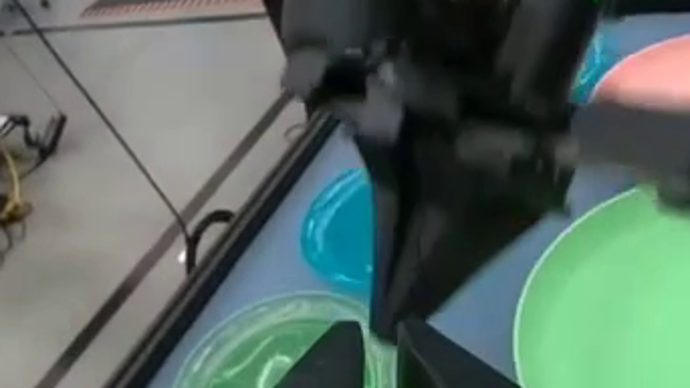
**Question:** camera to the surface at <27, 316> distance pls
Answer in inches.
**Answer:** 79.6 inches

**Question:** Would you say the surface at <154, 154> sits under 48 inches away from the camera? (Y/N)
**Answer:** N

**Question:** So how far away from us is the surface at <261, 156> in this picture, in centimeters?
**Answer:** 234.5 centimeters

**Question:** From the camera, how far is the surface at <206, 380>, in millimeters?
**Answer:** 457 millimeters

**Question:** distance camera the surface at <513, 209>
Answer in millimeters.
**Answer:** 233 millimeters

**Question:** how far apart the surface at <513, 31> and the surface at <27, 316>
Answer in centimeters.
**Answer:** 214.6 centimeters

